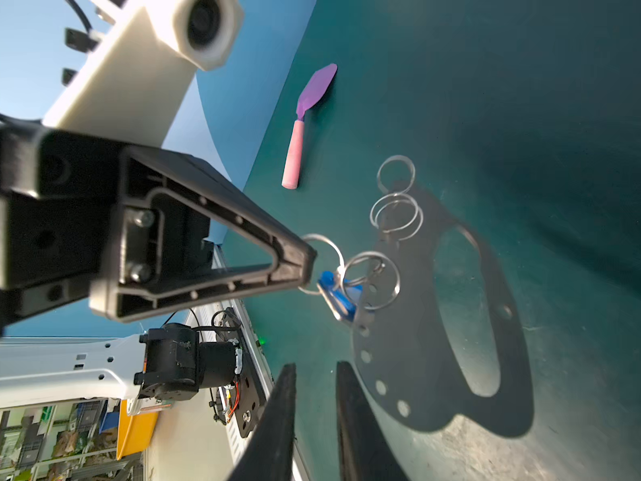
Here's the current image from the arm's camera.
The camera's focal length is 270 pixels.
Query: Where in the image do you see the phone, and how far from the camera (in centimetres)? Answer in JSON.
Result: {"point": null, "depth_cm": null}
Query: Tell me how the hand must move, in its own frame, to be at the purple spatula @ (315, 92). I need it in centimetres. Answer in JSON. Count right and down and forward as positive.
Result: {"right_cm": 0.9, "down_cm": -6.4, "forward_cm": 42.1}
